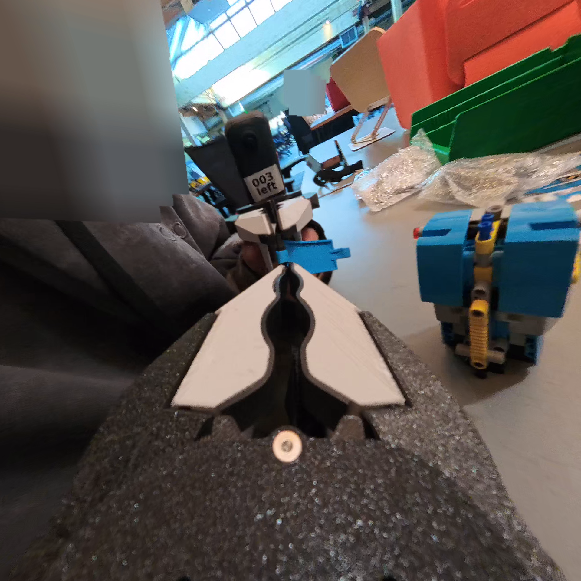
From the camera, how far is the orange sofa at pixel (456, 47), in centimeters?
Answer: Close to 47.7 cm.
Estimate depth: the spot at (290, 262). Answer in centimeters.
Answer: I'd estimate 15.0 cm.
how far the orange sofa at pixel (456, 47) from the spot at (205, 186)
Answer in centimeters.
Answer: About 338.2 cm.
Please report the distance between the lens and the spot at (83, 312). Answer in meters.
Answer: I'd estimate 0.187 m.
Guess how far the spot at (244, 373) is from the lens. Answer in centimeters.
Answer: It's roughly 7.1 cm from the lens.
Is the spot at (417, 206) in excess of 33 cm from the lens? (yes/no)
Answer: Yes.
